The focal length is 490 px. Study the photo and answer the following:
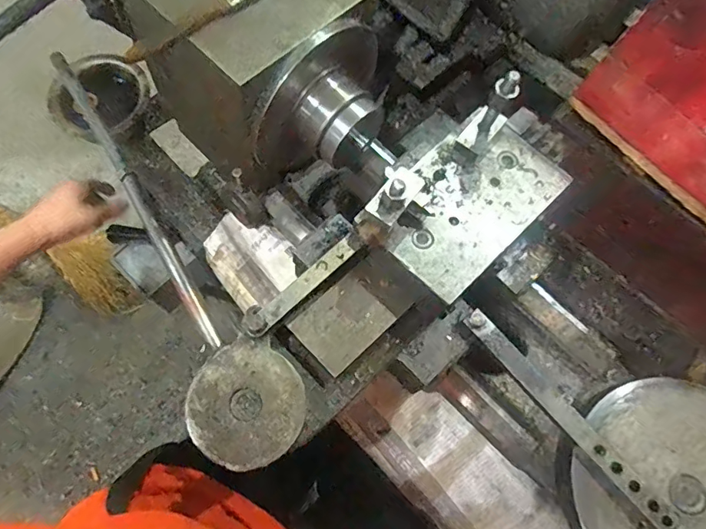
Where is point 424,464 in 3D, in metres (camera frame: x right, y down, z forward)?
(0.076, 0.220, 0.551)

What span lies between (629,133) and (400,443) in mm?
392

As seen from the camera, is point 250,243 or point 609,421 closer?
point 609,421

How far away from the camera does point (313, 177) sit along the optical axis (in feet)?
1.857

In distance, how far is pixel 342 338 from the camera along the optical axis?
44.6cm

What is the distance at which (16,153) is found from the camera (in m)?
1.427

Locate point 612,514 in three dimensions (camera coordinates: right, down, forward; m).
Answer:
(0.213, 0.208, 0.434)

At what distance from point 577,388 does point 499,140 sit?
0.831 ft

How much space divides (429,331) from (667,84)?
29.3 cm

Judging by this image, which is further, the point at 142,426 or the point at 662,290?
the point at 142,426

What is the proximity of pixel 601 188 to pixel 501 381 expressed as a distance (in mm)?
277

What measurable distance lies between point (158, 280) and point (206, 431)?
1.107 feet

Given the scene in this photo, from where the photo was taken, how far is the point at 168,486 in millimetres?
513

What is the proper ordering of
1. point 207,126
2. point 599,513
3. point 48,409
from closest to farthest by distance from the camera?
point 599,513 < point 207,126 < point 48,409

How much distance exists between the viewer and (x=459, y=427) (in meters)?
0.543

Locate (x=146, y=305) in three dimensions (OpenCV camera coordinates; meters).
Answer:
(-0.563, 0.113, 1.280)

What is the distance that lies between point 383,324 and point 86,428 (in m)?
1.086

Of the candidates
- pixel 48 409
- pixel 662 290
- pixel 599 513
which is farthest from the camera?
pixel 48 409

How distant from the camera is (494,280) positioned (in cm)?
50.2

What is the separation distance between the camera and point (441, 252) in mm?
442

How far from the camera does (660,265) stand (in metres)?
0.623

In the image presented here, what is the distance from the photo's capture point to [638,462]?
0.449m

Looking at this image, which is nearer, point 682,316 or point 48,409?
point 682,316
